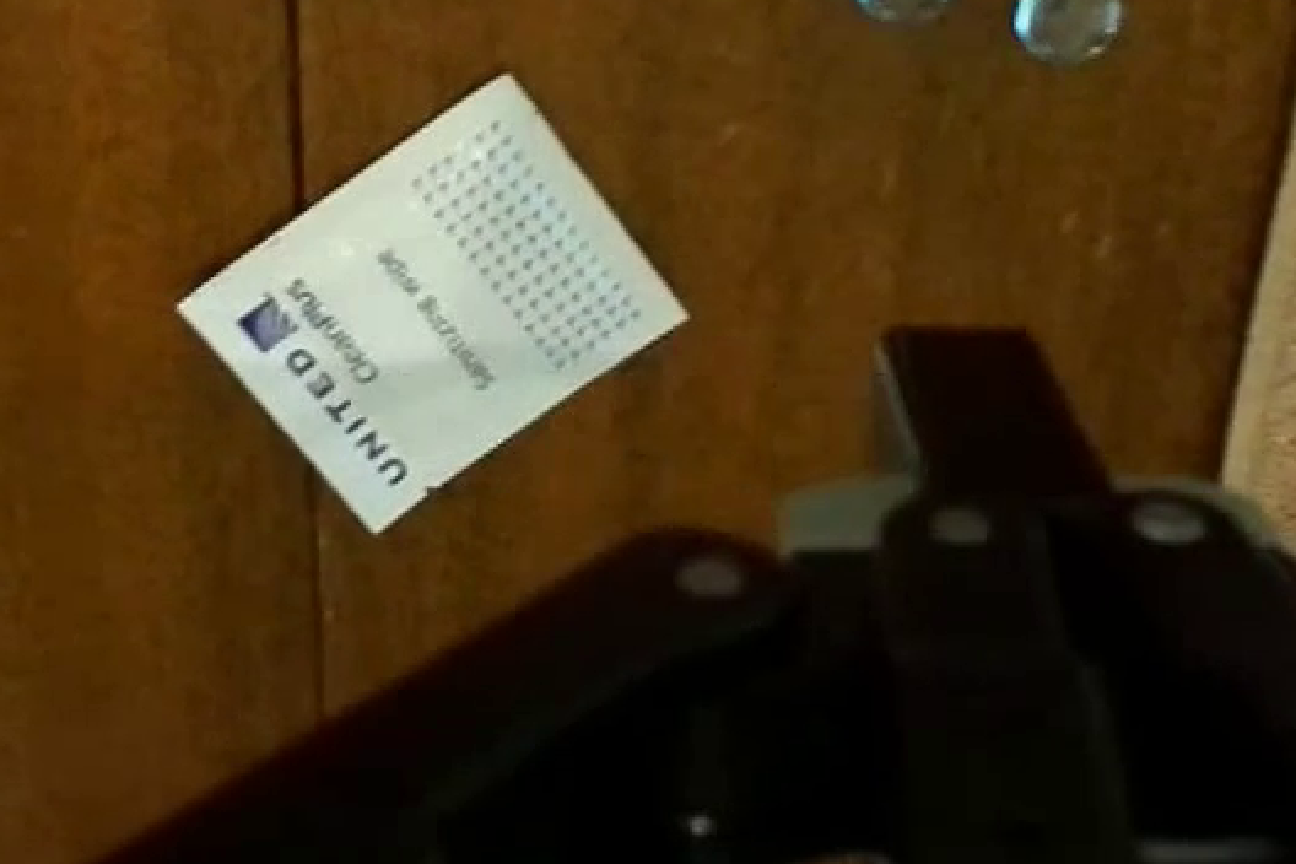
Suppose the fingers open to 20 cm. Is the white wipe packet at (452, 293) narrow enough to slip between them?
yes
Which way does the white wipe packet need to move, left or right, to be horizontally centred in the photo?
right
